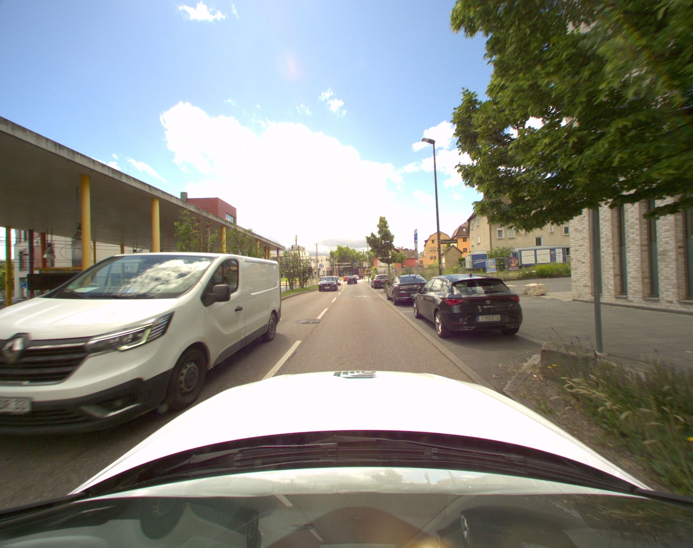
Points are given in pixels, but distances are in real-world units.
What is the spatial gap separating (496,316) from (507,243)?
38.3m

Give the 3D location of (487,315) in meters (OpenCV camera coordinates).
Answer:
(2.84, 0.89, 5.41)

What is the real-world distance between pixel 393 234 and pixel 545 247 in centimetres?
2538

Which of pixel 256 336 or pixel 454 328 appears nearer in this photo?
pixel 256 336

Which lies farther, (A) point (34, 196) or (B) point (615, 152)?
(A) point (34, 196)

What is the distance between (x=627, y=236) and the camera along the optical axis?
842 centimetres

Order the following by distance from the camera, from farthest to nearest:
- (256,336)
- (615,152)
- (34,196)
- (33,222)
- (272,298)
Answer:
(33,222), (34,196), (272,298), (256,336), (615,152)

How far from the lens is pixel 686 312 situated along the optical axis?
6916mm

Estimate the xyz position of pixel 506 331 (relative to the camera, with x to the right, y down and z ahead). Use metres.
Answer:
(3.56, 1.33, 5.94)

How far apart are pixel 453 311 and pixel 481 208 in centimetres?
251

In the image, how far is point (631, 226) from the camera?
8269 millimetres

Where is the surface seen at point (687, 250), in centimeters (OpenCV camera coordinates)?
(921, -59, 711)

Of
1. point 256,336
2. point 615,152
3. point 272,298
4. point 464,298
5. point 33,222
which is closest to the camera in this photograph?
point 615,152

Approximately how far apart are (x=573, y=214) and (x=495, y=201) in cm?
82

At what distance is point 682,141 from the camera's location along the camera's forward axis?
6.22ft

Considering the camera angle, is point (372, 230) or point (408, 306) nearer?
point (408, 306)

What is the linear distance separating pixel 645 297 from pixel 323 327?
9.90 metres

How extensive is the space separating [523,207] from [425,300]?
4.36 metres

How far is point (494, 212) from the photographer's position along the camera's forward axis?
12.3 ft

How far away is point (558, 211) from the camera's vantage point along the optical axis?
3.03m

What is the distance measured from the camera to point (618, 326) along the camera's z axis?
19.9ft

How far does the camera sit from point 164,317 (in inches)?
114

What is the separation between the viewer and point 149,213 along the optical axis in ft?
46.0
